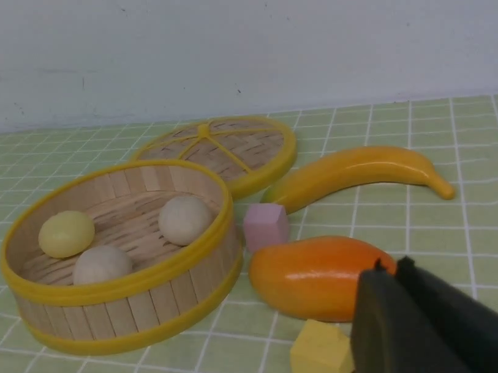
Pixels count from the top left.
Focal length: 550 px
The basket seen at 104,318 — how wide is it in reality? Give it in mm. Leave out the unit. Answer: 202
